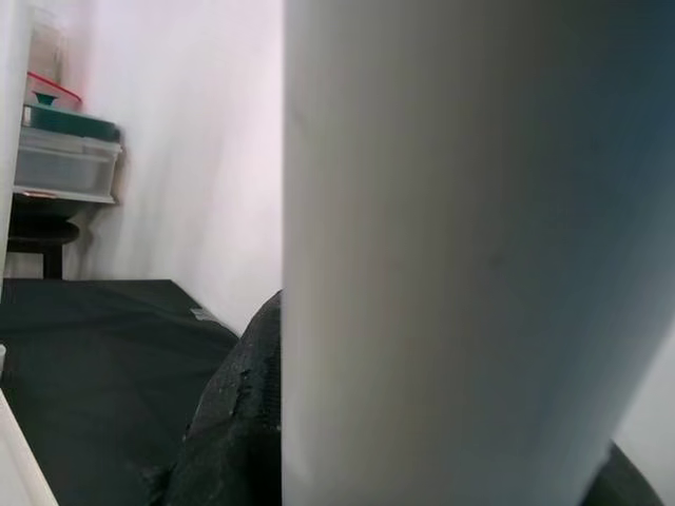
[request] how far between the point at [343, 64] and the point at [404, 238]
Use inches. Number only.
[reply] 1.2
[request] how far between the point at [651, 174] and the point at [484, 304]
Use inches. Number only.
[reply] 1.3
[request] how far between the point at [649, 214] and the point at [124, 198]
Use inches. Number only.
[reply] 40.8
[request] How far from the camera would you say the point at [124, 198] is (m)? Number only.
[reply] 0.951
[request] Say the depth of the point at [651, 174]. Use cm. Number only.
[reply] 6.5
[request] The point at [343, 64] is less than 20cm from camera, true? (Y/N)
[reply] Y
